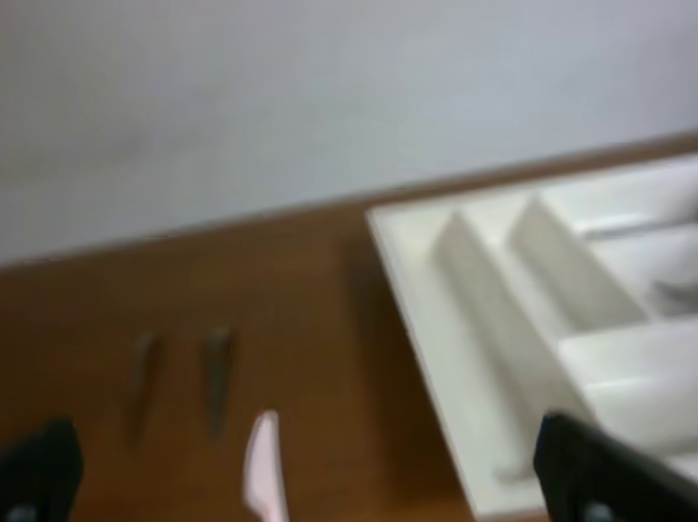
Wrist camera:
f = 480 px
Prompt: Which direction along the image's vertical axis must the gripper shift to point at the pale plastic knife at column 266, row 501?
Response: Down.

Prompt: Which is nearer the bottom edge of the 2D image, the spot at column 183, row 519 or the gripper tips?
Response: The spot at column 183, row 519.

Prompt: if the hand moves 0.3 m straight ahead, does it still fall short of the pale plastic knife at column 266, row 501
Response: No.

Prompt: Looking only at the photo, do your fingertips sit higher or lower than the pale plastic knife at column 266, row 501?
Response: Higher.

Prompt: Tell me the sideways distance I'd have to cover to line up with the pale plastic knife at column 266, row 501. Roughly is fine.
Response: 0.03 m to the left.

